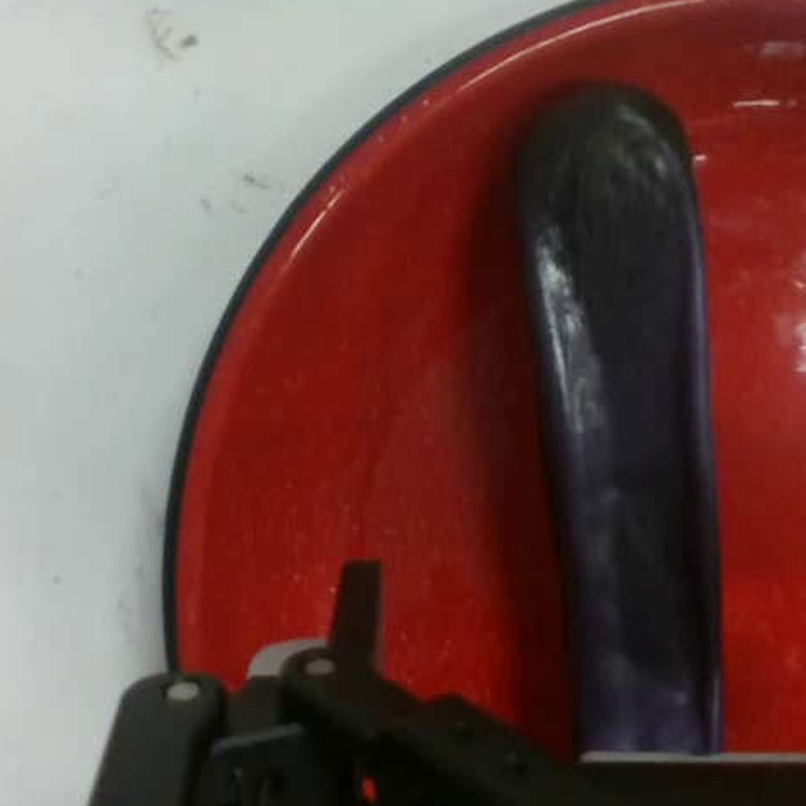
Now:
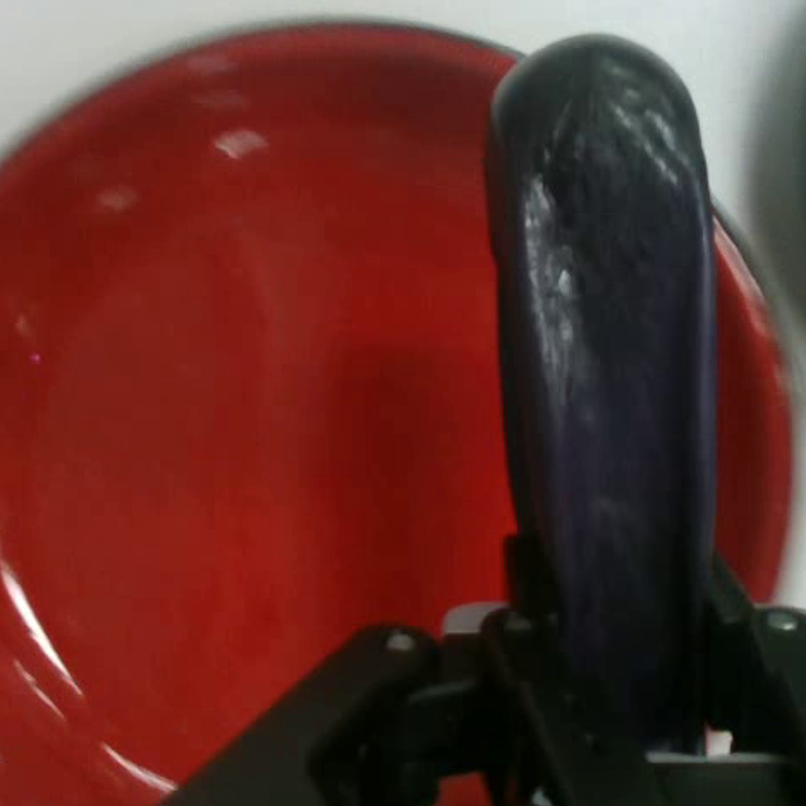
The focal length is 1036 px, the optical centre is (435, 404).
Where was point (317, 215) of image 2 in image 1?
[730, 230]
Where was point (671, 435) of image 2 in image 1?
moved
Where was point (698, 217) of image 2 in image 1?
moved
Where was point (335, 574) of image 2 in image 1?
[754, 697]
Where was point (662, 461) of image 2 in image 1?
moved
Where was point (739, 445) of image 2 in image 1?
out of view
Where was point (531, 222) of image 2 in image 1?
moved
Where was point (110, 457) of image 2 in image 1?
[463, 527]
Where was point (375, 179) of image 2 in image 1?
out of view
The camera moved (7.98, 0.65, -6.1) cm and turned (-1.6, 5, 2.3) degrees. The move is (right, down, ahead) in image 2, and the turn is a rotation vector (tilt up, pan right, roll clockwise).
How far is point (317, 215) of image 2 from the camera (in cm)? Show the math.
Same point in image 1: (730, 230)
Lens distortion: small
Without the rotation = (730, 230) rotated by (1.6, -5, -2.3) degrees = (628, 194)
Disparity in x = 628 - 317 = 311 px
Pixels from centre = 628 - 435 = 193 px
Depth = (focal length * move right - pixels from centre * move ahead) / disparity = (1036 * 7.98 - 193 * (-6.1)) / 311 = (8267.28 - (-1177.3)) / 311 = 9444.58 / 311 = 30.4 cm
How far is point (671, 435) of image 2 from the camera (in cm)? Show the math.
Same point in image 1: it moved, so can't triangulate
Estimated depth ≈ 15.0 cm
